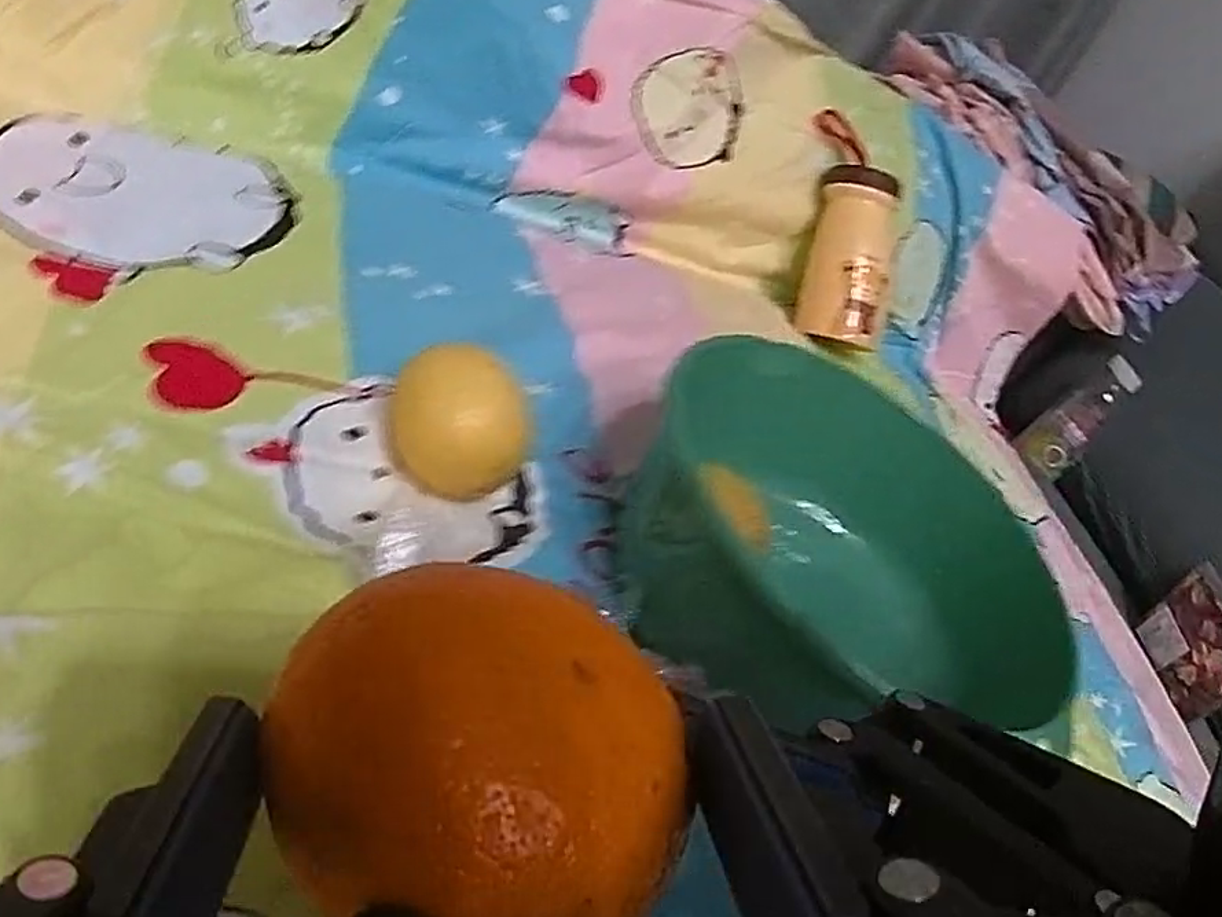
Query: If a lamp at the camera lit two equally pale objects, which would get less light, the yellow fruit at (459,422) or the small bottle at (1054,440)?
Result: the small bottle
Query: If this photo were mirrored left to right, would the small bottle at (1054,440) end up on the right half?
Result: no
Query: Suppose a leash fixed at the camera lets a toy go as far as the small bottle at (1054,440) at most. Could the toy get to the yellow fruit at (459,422)?
Result: yes
Query: If you rotated the image a full 360 degrees, which side of the yellow fruit at (459,422) would the small bottle at (1054,440) be on, left or right?
Result: right
